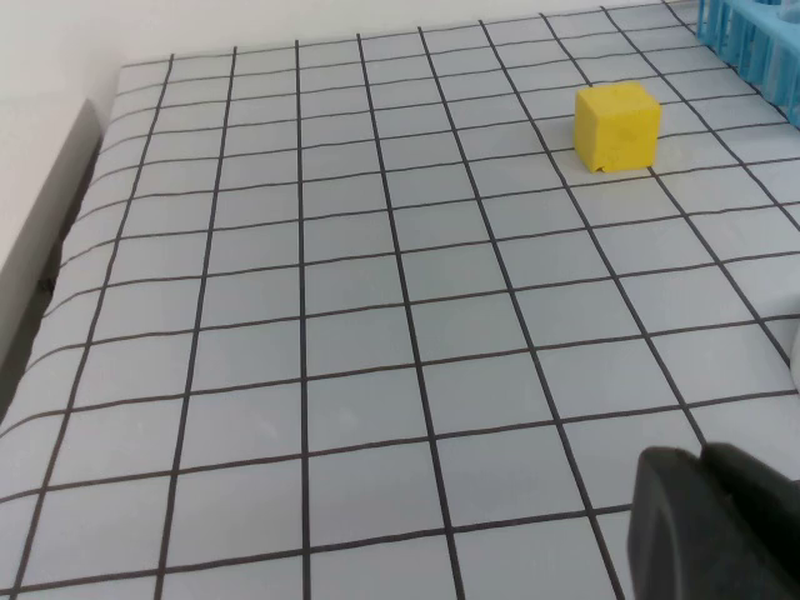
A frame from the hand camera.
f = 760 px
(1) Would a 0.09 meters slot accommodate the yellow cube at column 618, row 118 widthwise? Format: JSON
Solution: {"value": true}
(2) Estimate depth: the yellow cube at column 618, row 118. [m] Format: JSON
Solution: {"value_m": 0.410}
